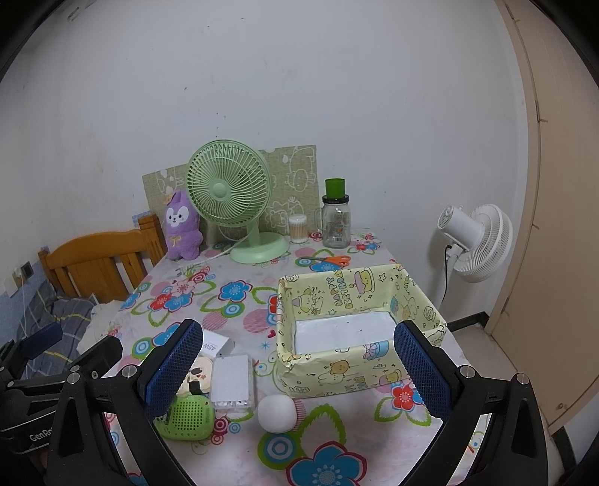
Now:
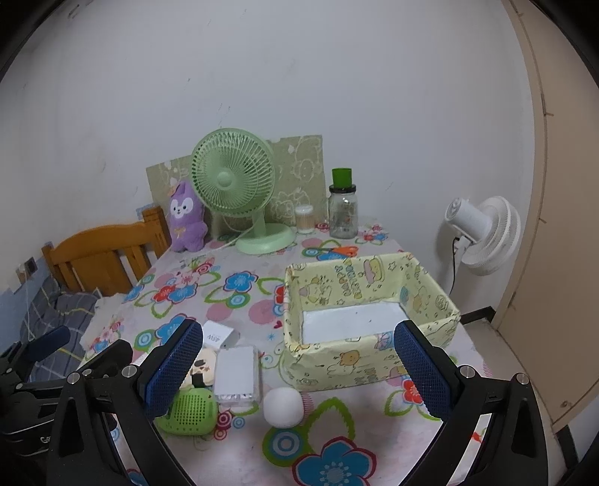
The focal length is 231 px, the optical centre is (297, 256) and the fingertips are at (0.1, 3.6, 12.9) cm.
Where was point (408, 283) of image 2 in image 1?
[398, 293]
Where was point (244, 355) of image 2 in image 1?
[239, 363]
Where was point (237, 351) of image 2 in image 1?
[233, 360]
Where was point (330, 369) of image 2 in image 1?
[321, 378]
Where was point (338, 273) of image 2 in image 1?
[329, 284]
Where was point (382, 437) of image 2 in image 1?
[372, 442]
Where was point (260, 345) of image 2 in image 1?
[255, 354]
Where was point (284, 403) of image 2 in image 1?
[277, 410]
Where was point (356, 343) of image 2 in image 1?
[345, 354]
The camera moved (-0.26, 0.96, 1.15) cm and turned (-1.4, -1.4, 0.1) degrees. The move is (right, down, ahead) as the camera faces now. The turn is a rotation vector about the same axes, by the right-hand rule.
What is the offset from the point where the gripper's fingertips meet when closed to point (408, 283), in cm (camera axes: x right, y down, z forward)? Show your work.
In image 1: (398, 293)
Lens distortion: small
Without the rotation = (398, 293) rotated by (1.4, 1.4, -0.1) degrees = (404, 287)
Disparity in x = 404 - 408 = -4 px, too small to triangulate
Depth by eye ≈ 32.2 cm
Right of the camera ≈ 16.9 cm
Down from the camera ≈ 4.1 cm
Offset = (right, down, depth) - fingertips = (16.9, 4.1, 32.2) - (0.1, 3.6, 12.9) = (16.8, 0.5, 19.3) cm
Is that point where the fingertips would close? no
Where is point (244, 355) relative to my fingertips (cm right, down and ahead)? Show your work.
In image 1: (239, 363)
Lens distortion: too large to triangulate
Depth by eye ≈ 27.8 cm
Right of the camera ≈ -7.0 cm
Down from the camera ≈ 13.0 cm
Offset = (right, down, depth) - fingertips = (-7.0, 13.0, 27.8) - (0.1, 3.6, 12.9) = (-7.1, 9.4, 14.9) cm
Is that point where the fingertips would close? no
